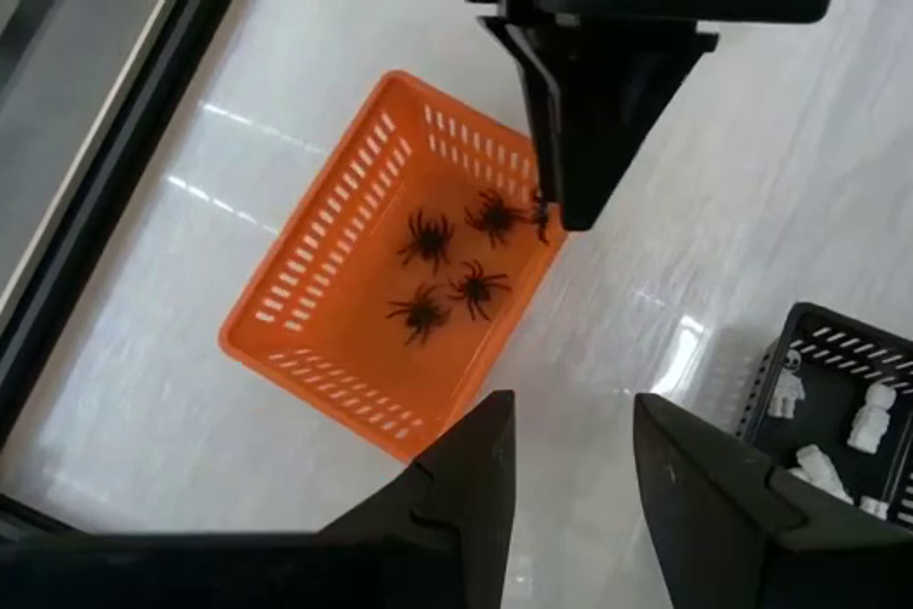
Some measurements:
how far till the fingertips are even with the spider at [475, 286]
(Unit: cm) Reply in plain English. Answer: Measured along the approach axis, the fingertips are short of the spider at [475, 286] by 19.3 cm.
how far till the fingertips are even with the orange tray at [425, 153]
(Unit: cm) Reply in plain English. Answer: Measured along the approach axis, the fingertips are short of the orange tray at [425, 153] by 22.4 cm.
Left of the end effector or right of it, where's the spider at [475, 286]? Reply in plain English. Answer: The lateral correction needed for the spider at [475, 286] is to the left.
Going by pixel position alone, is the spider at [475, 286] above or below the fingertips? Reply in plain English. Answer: In the image, the spider at [475, 286] is above the fingertips.
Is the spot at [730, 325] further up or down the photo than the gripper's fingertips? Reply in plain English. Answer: The spot at [730, 325] is further up in the photo.
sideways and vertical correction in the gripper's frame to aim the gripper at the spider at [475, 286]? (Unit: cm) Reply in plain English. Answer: To line the gripper up with the spider at [475, 286] in its own frame, it should move 3.7 cm left and 3.1 cm down.
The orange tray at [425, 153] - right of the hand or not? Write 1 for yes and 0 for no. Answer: 0
